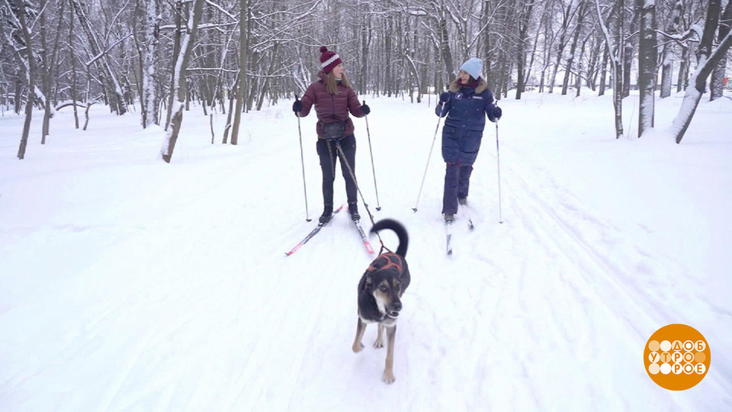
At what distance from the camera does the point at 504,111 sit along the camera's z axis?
2116 cm

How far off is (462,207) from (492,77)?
78.3ft

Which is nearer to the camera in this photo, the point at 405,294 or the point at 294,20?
the point at 405,294

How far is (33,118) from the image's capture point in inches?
891

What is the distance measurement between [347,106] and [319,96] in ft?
1.37

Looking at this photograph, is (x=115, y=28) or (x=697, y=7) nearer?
(x=697, y=7)

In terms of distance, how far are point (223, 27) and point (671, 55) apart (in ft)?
93.9

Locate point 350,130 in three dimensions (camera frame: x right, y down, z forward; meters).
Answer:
(-0.23, -1.12, 5.08)

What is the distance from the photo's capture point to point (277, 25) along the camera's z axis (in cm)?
1730

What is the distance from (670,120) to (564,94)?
19.2 m

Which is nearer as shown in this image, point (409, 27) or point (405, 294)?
point (405, 294)

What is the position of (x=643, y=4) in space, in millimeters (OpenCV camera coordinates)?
(7406, -5389, 9219)

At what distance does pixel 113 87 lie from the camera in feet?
72.6

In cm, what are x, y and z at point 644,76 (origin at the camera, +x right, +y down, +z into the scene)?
(750, -348, 928)

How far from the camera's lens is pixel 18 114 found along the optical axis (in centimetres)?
2666

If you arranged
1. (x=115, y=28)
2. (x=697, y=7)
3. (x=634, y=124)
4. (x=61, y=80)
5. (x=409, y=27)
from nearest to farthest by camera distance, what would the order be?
(x=634, y=124)
(x=697, y=7)
(x=115, y=28)
(x=409, y=27)
(x=61, y=80)

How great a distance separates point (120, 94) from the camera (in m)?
23.1

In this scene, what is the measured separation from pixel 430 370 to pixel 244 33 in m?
11.1

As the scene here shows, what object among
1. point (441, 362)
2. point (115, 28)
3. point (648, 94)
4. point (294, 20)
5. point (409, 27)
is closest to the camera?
point (441, 362)

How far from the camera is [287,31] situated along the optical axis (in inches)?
653

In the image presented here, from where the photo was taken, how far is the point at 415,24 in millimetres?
30250

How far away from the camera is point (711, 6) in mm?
8195

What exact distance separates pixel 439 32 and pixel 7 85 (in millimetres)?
37296
